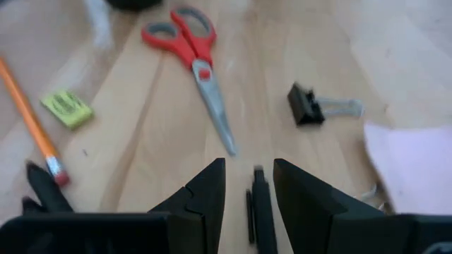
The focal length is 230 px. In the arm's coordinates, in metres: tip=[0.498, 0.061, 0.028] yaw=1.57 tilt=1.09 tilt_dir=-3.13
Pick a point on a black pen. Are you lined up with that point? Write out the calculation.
Black pen: pixel (258, 207)
Spot straight below the gripper: (246, 196)
Offset right in the picture ≈ 0.006 m
Offset up in the picture ≈ -0.009 m
Picture right, in the arm's axes = (cos(yaw), sin(yaw)) = (cos(1.57), sin(1.57)) = (0.001, 1.000)
Picture up, in the arm's axes = (-sin(yaw), cos(yaw)) = (-1.000, 0.001)
Move = offset right * picture right + offset up * picture up = 0.006 * (0.001, 1.000) + (-0.009) * (-1.000, 0.001) = (0.009, 0.006) m
Goal = tip + move = (0.498, 0.061) + (0.009, 0.006) = (0.507, 0.067) m
Length of the move = sqrt(0.009^2 + 0.006^2) = 0.011 m
Lined up (within 0.02 m)? 0.011 < 0.02, so yes
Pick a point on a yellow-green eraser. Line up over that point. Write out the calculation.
Yellow-green eraser: pixel (66, 108)
Spot straight below the gripper: (246, 196)
Offset right in the picture ≈ -0.131 m
Offset up in the picture ≈ 0.064 m
Picture right, in the arm's axes = (cos(yaw), sin(yaw)) = (cos(1.57), sin(1.57)) = (0.001, 1.000)
Picture up, in the arm's axes = (-sin(yaw), cos(yaw)) = (-1.000, 0.001)
Move = offset right * picture right + offset up * picture up = -0.131 * (0.001, 1.000) + 0.064 * (-1.000, 0.001) = (-0.064, -0.131) m
Goal = tip + move = (0.498, 0.061) + (-0.064, -0.131) = (0.434, -0.070) m
Length of the move = sqrt((-0.064)^2 + (-0.131)^2) = 0.146 m
Lined up to begin with (within 0.02 m)? 0.146 >= 0.02, so no
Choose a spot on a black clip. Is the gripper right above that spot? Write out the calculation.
Black clip: pixel (306, 106)
Spot straight below the gripper: (246, 196)
Offset right in the picture ≈ 0.047 m
Offset up in the picture ≈ 0.063 m
Picture right, in the arm's axes = (cos(yaw), sin(yaw)) = (cos(1.57), sin(1.57)) = (0.001, 1.000)
Picture up, in the arm's axes = (-sin(yaw), cos(yaw)) = (-1.000, 0.001)
Move = offset right * picture right + offset up * picture up = 0.047 * (0.001, 1.000) + 0.063 * (-1.000, 0.001) = (-0.063, 0.047) m
Goal = tip + move = (0.498, 0.061) + (-0.063, 0.047) = (0.435, 0.108) m
Length of the move = sqrt((-0.063)^2 + 0.047^2) = 0.079 m
Lined up (within 0.02 m)? 0.079 >= 0.02, so no
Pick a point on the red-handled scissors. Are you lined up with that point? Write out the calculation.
Red-handled scissors: pixel (188, 49)
Spot straight below the gripper: (246, 196)
Offset right in the picture ≈ -0.048 m
Offset up in the picture ≈ 0.141 m
Picture right, in the arm's axes = (cos(yaw), sin(yaw)) = (cos(1.57), sin(1.57)) = (0.001, 1.000)
Picture up, in the arm's axes = (-sin(yaw), cos(yaw)) = (-1.000, 0.001)
Move = offset right * picture right + offset up * picture up = -0.048 * (0.001, 1.000) + 0.141 * (-1.000, 0.001) = (-0.141, -0.048) m
Goal = tip + move = (0.498, 0.061) + (-0.141, -0.048) = (0.357, 0.013) m
Length of the move = sqrt((-0.141)^2 + (-0.048)^2) = 0.149 m
Lined up (within 0.02 m)? 0.149 >= 0.02, so no
